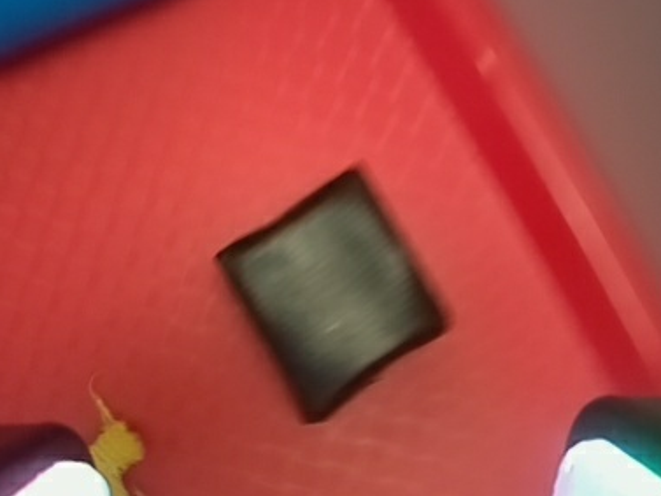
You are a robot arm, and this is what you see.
The point at (346, 319) and the point at (525, 265): how much farther off is the second one? Reply in plain English. The point at (525, 265) sits deeper in the scene than the point at (346, 319), by 28 mm.
What distance separates the point at (525, 95) from the camera? Reply in plain English. The point at (525, 95) sits 171 mm from the camera.
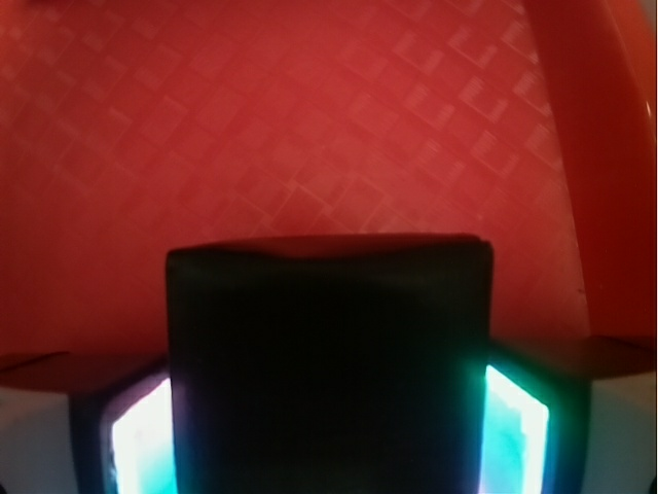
What distance separates the point at (576, 53) from the camera? Reply in plain English. The point at (576, 53) sits 77 mm from the camera.
